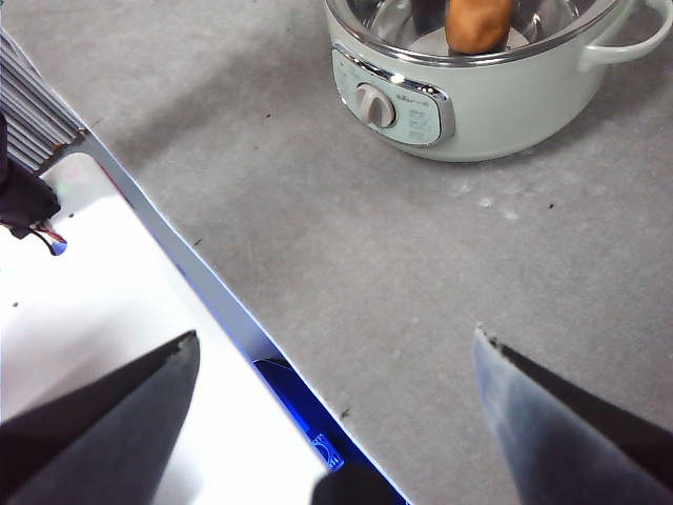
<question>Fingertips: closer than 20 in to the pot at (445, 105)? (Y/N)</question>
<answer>Y.</answer>
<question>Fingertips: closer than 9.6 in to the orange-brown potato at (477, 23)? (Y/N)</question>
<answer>N.</answer>
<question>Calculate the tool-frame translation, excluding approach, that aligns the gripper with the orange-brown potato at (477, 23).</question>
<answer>4.2 in right; 4.1 in up.</answer>
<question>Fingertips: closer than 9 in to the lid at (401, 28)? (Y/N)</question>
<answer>N.</answer>
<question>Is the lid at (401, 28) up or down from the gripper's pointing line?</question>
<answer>Up.</answer>
